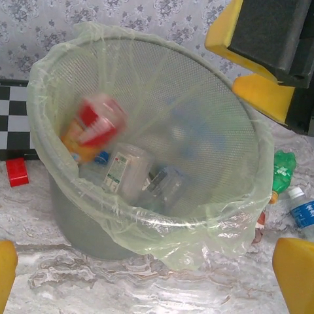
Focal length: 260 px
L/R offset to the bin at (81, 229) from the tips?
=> left by 0.104 m
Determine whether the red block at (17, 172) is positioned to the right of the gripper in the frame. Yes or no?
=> no
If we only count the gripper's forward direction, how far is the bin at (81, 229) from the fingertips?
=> 0.270 m
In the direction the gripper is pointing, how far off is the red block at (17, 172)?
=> 0.342 m
